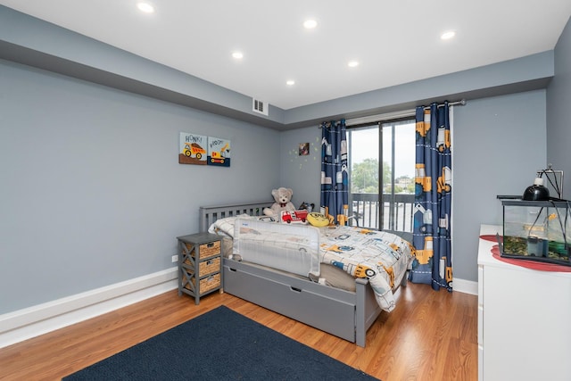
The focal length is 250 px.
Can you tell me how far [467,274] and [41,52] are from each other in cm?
487

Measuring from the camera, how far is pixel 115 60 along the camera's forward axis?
235 centimetres

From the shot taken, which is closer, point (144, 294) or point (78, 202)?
point (78, 202)

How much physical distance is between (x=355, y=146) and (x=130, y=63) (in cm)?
322

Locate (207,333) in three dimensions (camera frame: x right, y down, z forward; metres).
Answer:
(-0.71, 1.29, 2.26)

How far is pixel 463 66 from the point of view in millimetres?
2697

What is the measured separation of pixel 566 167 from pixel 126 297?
4343 millimetres

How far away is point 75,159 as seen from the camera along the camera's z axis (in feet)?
8.06

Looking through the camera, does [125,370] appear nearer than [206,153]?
Yes

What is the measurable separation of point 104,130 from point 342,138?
3158 millimetres

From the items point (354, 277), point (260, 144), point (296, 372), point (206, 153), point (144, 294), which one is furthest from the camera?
point (260, 144)

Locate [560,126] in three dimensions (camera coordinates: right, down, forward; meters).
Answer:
(2.41, -0.56, 2.20)

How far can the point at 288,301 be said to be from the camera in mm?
2506

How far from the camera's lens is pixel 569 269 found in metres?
1.33

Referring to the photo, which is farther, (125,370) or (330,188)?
(330,188)

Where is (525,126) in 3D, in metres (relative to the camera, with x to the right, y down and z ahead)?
(2.69, -0.72, 2.80)

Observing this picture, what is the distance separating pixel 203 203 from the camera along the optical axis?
3570 millimetres

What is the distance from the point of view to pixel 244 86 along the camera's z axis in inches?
131

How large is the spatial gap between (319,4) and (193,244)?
8.36ft

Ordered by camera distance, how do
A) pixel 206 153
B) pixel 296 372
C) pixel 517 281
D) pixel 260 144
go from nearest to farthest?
1. pixel 517 281
2. pixel 296 372
3. pixel 206 153
4. pixel 260 144

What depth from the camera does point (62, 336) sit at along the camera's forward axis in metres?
2.23

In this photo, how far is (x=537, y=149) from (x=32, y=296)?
17.1 ft

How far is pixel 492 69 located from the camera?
2.66 m
